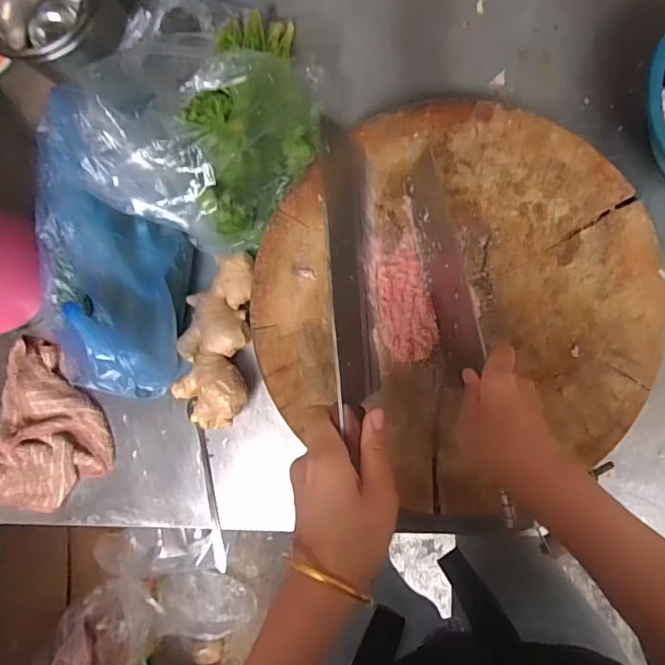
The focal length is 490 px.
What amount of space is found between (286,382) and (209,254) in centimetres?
17.8

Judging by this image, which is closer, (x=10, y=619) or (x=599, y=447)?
(x=599, y=447)

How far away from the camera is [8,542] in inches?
44.29

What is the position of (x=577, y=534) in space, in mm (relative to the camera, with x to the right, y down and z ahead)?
(165, 135, 307)

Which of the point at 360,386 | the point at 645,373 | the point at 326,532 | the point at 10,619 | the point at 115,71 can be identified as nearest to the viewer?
the point at 326,532

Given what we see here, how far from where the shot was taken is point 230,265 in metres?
0.527

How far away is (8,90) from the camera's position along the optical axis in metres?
0.628

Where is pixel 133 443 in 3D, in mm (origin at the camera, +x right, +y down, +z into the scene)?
(-215, 124, 572)

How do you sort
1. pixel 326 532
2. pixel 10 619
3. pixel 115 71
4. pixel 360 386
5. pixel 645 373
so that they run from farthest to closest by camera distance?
pixel 10 619 → pixel 115 71 → pixel 645 373 → pixel 360 386 → pixel 326 532

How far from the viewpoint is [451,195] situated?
0.484 metres

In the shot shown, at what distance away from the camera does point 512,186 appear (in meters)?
0.476

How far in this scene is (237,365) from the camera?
1.798ft

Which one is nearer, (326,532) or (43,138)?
(326,532)

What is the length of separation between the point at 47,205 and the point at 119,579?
2.873 feet

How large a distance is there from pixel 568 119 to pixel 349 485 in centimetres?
48.3

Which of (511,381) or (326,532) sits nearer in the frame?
(326,532)

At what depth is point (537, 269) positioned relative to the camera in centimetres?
46.8

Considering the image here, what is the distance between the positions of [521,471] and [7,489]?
539 mm

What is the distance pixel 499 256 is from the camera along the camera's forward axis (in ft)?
1.561

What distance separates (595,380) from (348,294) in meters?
0.284

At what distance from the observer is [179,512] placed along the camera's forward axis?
560mm

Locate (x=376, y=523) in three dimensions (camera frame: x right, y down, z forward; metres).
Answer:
(0.029, 0.116, 0.293)

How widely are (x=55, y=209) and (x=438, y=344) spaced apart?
0.394m
